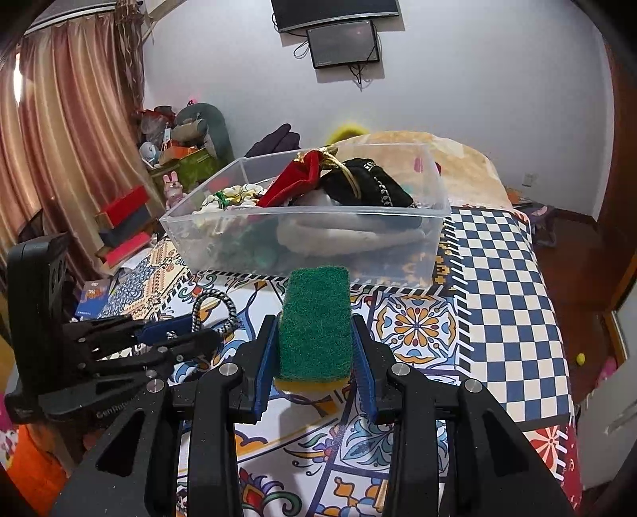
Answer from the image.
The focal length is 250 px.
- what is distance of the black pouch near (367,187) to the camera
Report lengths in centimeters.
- around 17.6 cm
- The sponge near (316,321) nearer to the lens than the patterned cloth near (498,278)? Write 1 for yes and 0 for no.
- 1
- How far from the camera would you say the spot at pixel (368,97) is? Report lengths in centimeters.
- around 122.0 cm
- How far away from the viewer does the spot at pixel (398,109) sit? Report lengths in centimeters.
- around 121.5 cm
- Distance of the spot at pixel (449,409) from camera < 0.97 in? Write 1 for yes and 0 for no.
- 0
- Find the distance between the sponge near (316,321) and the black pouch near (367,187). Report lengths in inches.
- around 4.4 in
